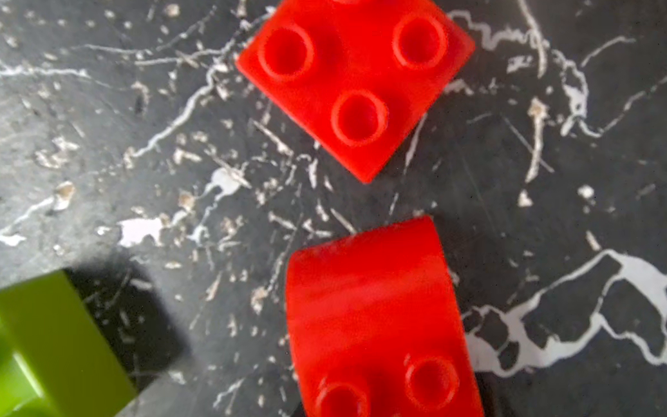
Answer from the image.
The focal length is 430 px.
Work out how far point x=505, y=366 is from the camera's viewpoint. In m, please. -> 0.10 m.
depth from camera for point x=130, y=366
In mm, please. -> 110 mm.
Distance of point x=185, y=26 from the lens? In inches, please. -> 4 in.
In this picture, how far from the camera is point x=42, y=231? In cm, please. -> 11 cm.
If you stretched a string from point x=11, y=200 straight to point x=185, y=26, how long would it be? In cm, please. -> 5 cm.
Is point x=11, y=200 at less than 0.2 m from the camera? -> Yes.
